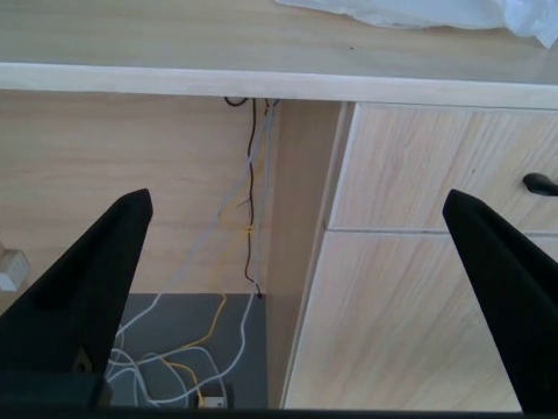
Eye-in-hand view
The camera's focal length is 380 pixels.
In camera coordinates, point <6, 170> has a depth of 89.3 cm.
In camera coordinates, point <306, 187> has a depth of 44.9 cm.
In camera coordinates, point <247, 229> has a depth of 105.7 cm.
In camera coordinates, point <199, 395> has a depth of 102.6 cm.
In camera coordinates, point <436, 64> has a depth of 27.5 cm.
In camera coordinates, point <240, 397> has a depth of 104.3 cm.
